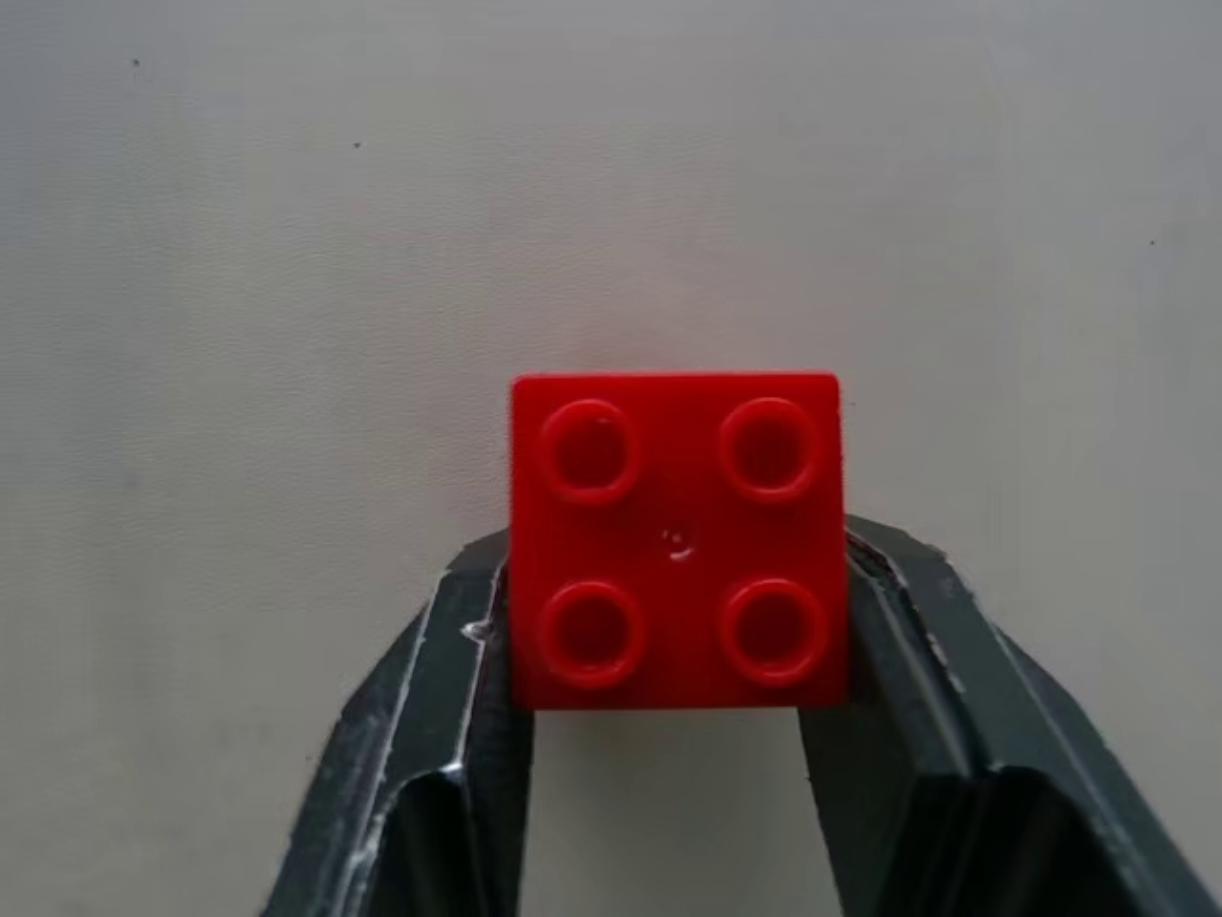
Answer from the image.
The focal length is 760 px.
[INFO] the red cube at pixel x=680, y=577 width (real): 32 mm.
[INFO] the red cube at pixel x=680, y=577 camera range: 73 mm.
